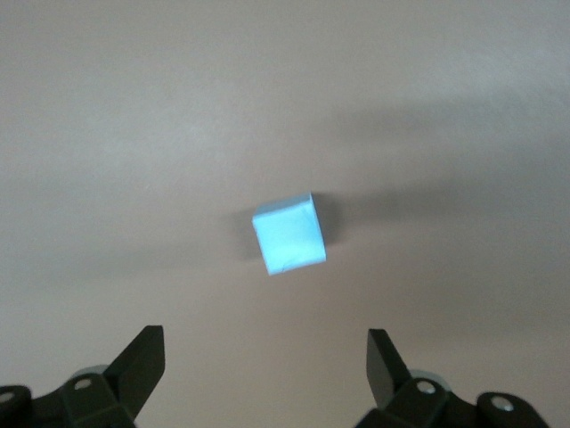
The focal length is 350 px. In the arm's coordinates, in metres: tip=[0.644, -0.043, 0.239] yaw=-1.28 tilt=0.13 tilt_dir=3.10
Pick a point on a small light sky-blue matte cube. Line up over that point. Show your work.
Small light sky-blue matte cube: at (286, 225)
Going straight down, the gripper lands at: (284, 245)
Gap right in the image ~ 0.002 m
Gap up in the image ~ 0.020 m
Image right, in the arm's axes = (cos(yaw), sin(yaw)) = (cos(-1.28), sin(-1.28)) = (0.287, -0.958)
Image up, in the arm's axes = (-sin(yaw), cos(yaw)) = (0.958, 0.287)
Move = gap right * image right + gap up * image up = 0.002 * (0.287, -0.958) + 0.020 * (0.958, 0.287) = (0.020, 0.004) m
New position = tip + move = (0.644, -0.043) + (0.020, 0.004) = (0.664, -0.039) m
Distance to move = sqrt(0.020**2 + 0.004**2) = 0.02040 m
Lined up before the move (within 0.02 m)? 0.02040 >= 0.02, so no
